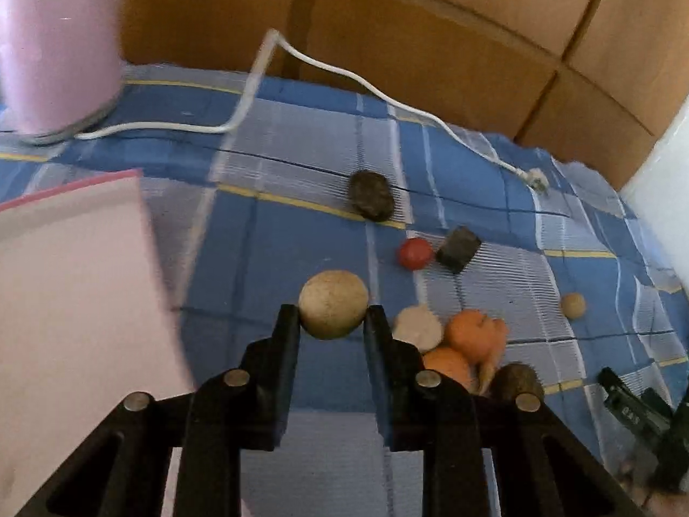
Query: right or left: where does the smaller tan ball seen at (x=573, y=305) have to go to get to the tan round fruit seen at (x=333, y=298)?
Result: left
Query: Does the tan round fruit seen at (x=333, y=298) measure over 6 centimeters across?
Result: No.
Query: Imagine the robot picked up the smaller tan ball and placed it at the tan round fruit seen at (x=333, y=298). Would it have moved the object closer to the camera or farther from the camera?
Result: closer
